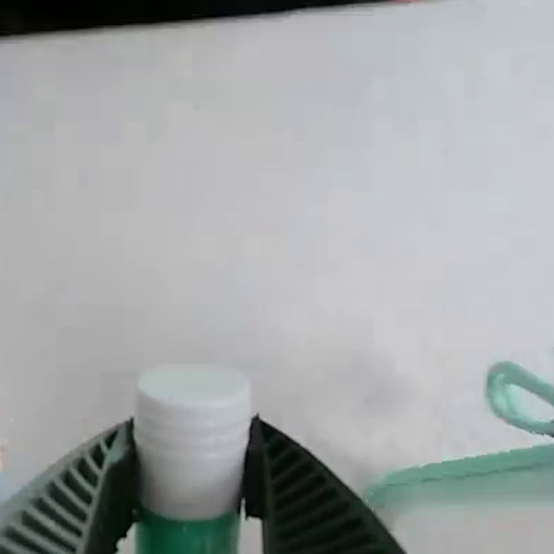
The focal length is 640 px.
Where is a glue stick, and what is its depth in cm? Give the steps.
Location: (193, 411)
Edges: (139, 516), (239, 516)
Span in pixels = 239 - 139 = 100 px
Physical span ≈ 1.9 cm
Distance = focal length * physical span / span in pixels = 640 * 1.9 / 100 = 12.2 cm
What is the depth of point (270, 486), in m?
0.111
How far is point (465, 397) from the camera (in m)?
0.360
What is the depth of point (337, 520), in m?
0.101
